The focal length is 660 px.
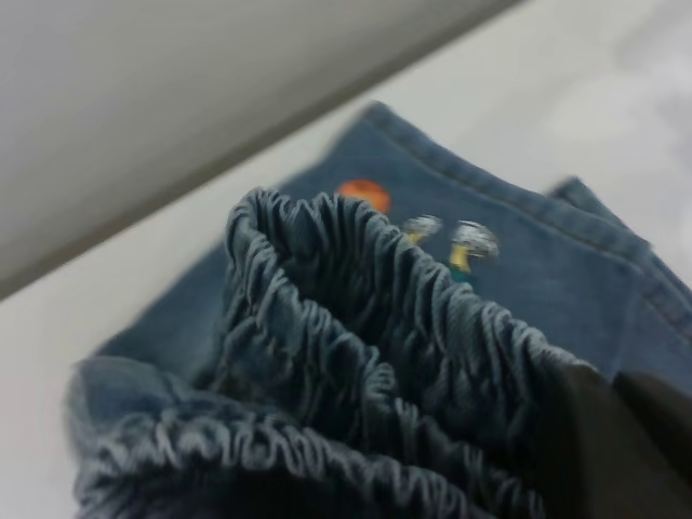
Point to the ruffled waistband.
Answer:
(357, 324)

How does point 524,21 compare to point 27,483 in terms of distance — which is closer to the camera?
point 27,483

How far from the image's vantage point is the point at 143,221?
1.308ft

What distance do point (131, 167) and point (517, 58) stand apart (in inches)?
10.50

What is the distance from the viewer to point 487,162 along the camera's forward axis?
419 millimetres

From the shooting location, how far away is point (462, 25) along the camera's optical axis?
1.706ft

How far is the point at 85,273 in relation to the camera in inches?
15.08

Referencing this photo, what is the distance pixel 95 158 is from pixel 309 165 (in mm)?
131

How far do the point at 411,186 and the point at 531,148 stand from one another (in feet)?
0.273

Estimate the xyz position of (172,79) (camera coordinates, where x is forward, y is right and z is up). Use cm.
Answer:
(40.1, -10.9, 11.3)

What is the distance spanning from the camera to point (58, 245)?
1.462ft

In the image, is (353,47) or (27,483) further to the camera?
(353,47)

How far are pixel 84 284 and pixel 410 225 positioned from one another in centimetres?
19.0

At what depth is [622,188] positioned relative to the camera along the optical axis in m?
0.417

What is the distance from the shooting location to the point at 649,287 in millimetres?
380

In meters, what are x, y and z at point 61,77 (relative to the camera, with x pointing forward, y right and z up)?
(0.355, -0.155, 0.101)

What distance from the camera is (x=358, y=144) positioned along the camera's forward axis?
424 millimetres
